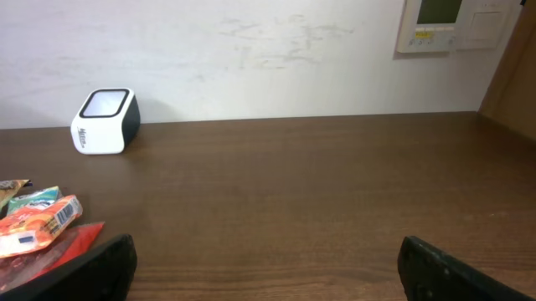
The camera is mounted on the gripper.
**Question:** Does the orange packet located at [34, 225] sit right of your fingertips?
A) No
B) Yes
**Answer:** A) No

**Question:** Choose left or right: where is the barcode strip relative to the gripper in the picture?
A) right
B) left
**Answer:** B) left

